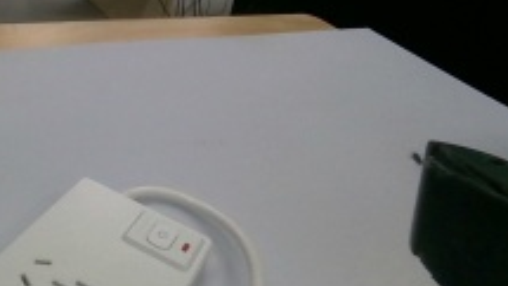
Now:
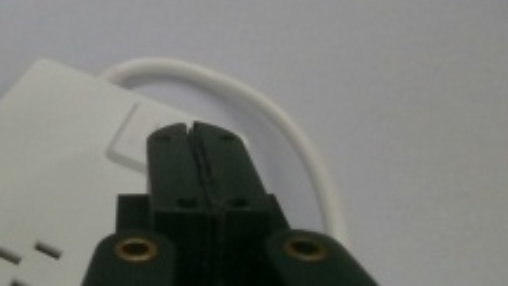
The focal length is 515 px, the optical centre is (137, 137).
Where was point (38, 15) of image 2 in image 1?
[81, 151]
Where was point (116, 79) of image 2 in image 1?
[132, 196]
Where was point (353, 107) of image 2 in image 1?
[291, 233]
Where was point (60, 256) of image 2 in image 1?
out of view
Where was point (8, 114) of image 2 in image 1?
[63, 208]
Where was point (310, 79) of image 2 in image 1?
[263, 212]
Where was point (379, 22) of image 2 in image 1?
[318, 179]
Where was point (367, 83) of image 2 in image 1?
[303, 219]
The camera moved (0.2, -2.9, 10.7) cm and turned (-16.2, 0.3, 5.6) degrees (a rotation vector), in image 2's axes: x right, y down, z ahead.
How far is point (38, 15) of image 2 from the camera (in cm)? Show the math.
Match in image 1: (81, 151)
Lens distortion: small
Corrected for the turn = (81, 151) rotated by (16.2, -0.3, -5.6) degrees = (71, 8)
Disparity in x = 71 − 38 = 33 px
Pixels from centre = 71 − 137 = -66 px
Depth = (focal length × move right − pixels from centre × move ahead) ÷ disparity = (515 × 0.2 − (-66) × 10.7) ÷ 33 = (103 − (-706.2)) ÷ 33 = 809.2 ÷ 33 = 24.5 cm
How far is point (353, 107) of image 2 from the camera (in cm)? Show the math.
Match in image 1: (291, 233)
Lens distortion: small
Corrected for the turn = (291, 233) rotated by (16.2, -0.3, -5.6) degrees = (288, 71)
Disparity in x = 288 − 353 = -65 px
Pixels from centre = 288 − 137 = 151 px
Depth = (focal length × move right − pixels from centre × move ahead) ÷ disparity = (515 × 0.2 − 151 × 10.7) ÷ (-65) = (103 − 1615.7) ÷ (-65) = -1512.7 ÷ (-65) = 23.3 cm
